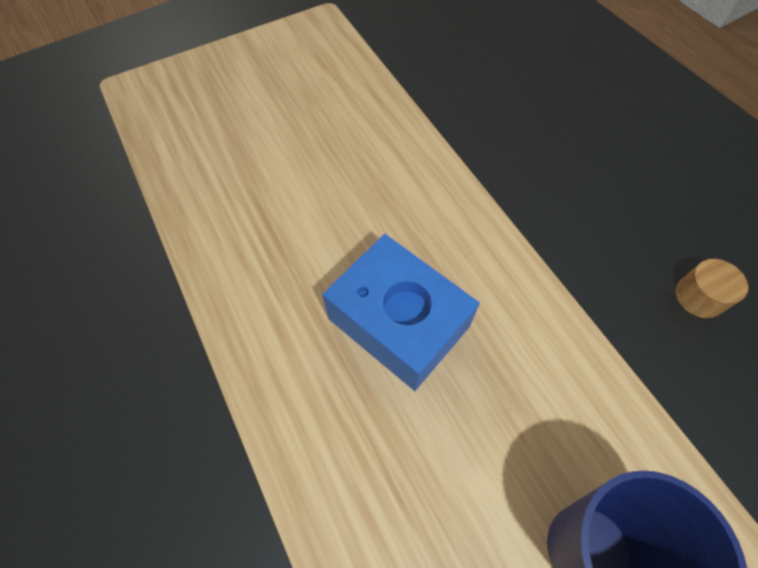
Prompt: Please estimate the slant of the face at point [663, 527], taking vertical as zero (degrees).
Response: 7

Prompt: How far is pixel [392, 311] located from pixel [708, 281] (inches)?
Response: 8

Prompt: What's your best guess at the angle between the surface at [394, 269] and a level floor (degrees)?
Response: 0

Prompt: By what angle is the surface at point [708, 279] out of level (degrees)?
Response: 0

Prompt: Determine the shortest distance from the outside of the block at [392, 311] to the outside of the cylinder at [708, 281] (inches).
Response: 6

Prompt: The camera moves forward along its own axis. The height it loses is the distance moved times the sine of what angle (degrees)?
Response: 63

